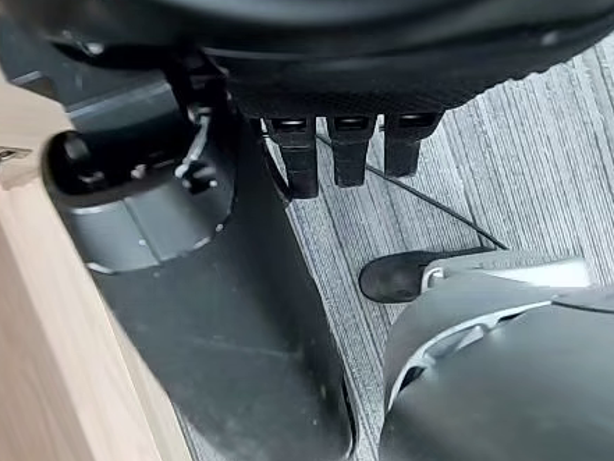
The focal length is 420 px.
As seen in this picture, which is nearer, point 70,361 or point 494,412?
point 494,412

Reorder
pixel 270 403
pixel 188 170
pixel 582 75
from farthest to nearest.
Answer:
pixel 582 75 → pixel 270 403 → pixel 188 170

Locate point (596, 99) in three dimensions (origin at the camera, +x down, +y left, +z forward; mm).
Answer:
(-160, -353, 512)

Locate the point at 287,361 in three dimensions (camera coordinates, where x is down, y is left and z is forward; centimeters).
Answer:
(2.4, 0.3, 7.6)

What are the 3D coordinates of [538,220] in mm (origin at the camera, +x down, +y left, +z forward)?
(-13, -295, 537)

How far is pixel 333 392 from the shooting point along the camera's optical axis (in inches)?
3.45

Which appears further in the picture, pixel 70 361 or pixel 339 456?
pixel 70 361

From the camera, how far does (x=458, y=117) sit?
538mm

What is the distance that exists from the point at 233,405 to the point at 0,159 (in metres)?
0.52

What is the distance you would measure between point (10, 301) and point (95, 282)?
636 mm

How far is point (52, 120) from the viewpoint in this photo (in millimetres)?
444

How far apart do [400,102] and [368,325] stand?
0.55m

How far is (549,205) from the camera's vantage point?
21.00 inches

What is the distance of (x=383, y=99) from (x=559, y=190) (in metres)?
0.56

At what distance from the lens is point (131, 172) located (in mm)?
62

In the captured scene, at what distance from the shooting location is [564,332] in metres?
0.11

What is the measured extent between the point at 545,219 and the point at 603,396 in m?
0.51

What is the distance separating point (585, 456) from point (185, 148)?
0.279 feet

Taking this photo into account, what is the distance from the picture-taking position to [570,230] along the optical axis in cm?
53.3

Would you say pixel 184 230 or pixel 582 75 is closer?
pixel 184 230

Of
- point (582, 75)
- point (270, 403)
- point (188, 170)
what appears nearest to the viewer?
point (188, 170)

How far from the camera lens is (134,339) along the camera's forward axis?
0.224 feet

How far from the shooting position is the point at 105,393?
56.9cm
